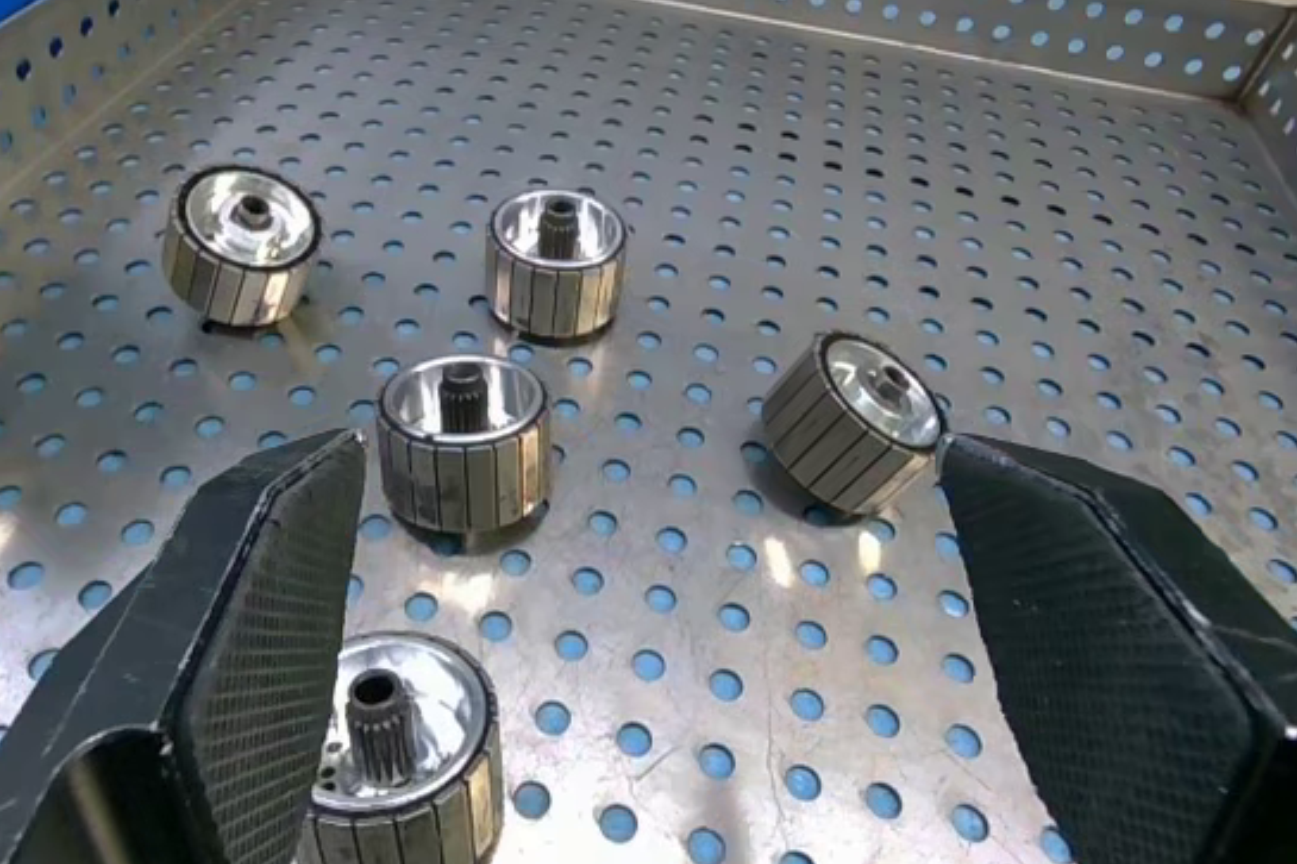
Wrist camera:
1. Which direction, right or left, would you tug the metal roller to get it farther from the middle of the image?
right
2. If this photo were cropped to just its left half, would most of the metal roller survive the crop?
no
